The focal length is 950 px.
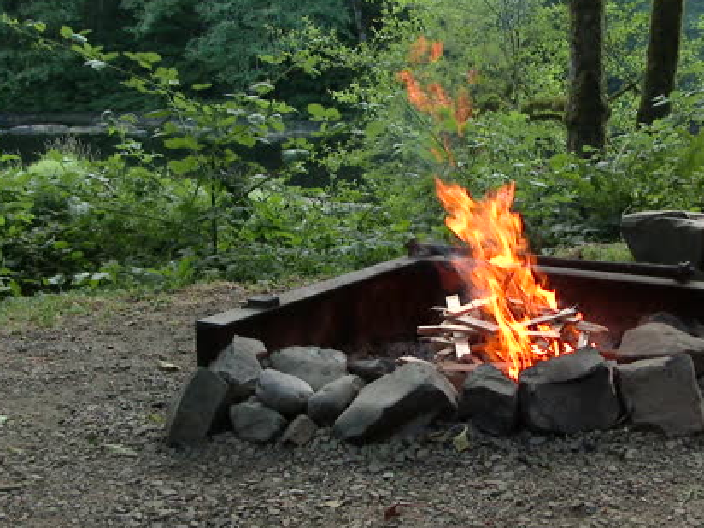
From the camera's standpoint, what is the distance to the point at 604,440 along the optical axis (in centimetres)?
282

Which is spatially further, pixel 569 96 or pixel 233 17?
pixel 233 17

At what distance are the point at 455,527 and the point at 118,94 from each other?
32.4 metres

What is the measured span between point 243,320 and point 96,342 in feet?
4.09

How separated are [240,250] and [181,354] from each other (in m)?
2.02

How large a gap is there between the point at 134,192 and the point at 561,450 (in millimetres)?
4540

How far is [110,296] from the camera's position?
533cm

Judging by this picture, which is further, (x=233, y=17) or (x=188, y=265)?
(x=233, y=17)

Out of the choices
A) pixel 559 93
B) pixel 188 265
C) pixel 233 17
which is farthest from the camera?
pixel 233 17

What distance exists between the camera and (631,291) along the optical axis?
3749 millimetres

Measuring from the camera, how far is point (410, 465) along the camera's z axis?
280 centimetres

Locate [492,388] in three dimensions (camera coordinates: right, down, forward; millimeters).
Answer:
(427, 375, 2891)

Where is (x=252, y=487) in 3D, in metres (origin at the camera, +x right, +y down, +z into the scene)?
(-0.28, 0.63, 2.76)

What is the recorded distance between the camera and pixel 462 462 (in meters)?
2.79

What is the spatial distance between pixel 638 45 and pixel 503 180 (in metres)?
15.4

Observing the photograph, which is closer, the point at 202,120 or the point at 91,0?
the point at 202,120

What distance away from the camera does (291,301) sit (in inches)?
143

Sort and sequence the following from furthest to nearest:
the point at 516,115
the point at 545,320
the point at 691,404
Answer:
the point at 516,115 → the point at 545,320 → the point at 691,404

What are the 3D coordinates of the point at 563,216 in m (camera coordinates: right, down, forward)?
(1.49, -0.34, 6.66)

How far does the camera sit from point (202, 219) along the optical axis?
630cm

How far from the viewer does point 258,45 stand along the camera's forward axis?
1213 inches

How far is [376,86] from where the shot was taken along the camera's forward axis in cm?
1830

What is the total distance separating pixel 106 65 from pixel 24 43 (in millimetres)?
31840
